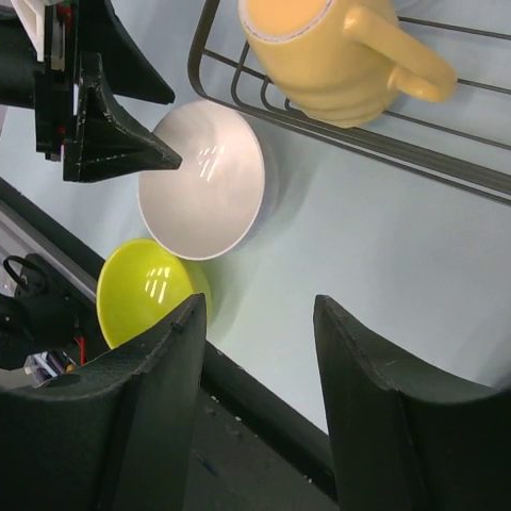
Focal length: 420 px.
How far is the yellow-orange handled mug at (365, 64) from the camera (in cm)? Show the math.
Actual size ~ 10.0 cm
Opposite edges: (261, 64), (448, 64)
Size in the image = 448 - 261 = 187 px
Depth = focal length * actual size / size in the image = 420 * 10.0 / 187 = 22.5 cm
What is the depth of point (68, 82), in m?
0.245
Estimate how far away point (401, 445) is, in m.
0.058
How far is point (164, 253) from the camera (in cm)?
35.4
